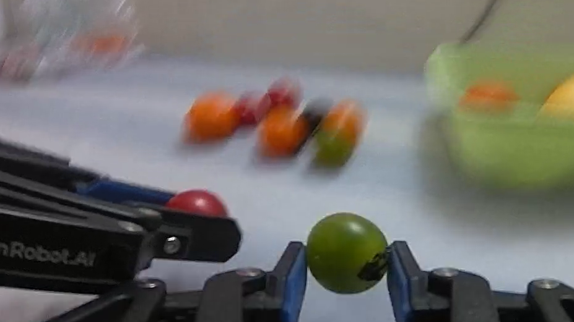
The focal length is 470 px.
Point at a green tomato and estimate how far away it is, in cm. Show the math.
Position in the image: (348, 263)
Edge pixels: (347, 212), (347, 294)
Size in the image = 294 − 212 = 82 px
True size ≈ 2.5 cm
Depth = focal length × true size / size in the image = 470 × 2.5 / 82 = 14.3 cm
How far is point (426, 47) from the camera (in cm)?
54.8
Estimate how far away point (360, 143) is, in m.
0.330
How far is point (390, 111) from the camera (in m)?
0.394
